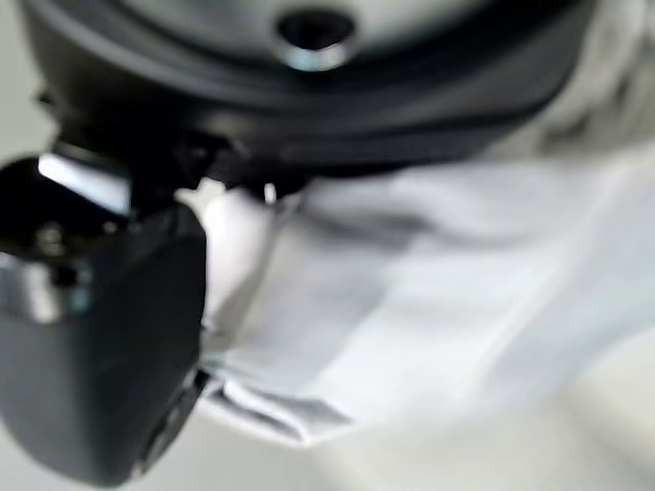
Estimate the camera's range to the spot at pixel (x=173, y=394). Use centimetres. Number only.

8.3

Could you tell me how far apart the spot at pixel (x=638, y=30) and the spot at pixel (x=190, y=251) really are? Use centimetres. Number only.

15.0

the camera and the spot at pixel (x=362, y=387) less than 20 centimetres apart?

yes

